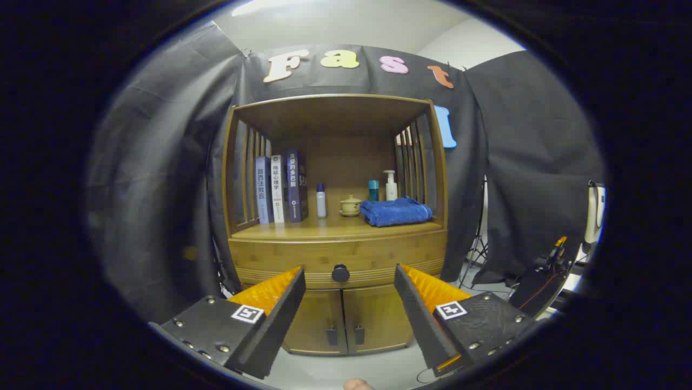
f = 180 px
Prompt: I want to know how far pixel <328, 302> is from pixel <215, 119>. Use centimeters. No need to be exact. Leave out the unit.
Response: 101

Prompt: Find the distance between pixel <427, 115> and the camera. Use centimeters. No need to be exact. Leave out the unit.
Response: 41

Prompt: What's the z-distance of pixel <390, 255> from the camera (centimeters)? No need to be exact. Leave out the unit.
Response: 37

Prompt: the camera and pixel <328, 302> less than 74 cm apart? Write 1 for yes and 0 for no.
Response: 1

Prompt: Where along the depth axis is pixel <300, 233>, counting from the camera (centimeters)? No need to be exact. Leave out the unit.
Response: 40

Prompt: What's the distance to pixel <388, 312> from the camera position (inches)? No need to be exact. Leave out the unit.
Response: 15

